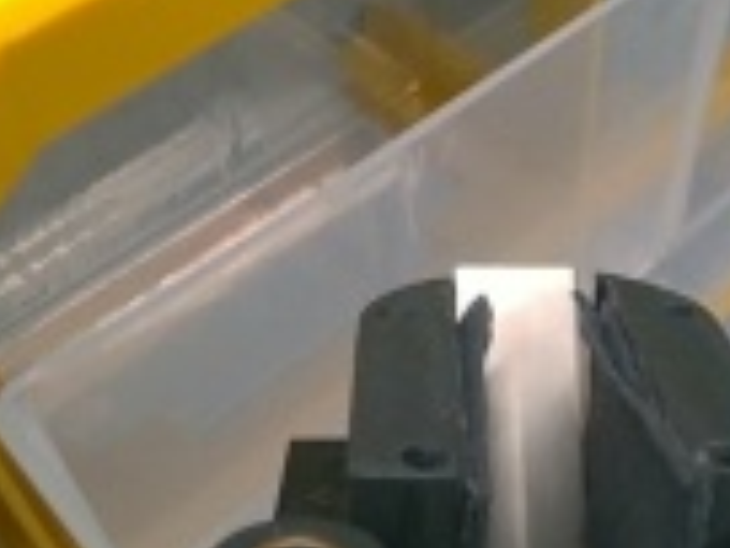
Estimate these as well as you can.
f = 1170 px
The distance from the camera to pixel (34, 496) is 169 millimeters.
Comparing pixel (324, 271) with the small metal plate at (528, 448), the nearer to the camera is the small metal plate at (528, 448).
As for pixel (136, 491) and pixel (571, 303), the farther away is pixel (136, 491).
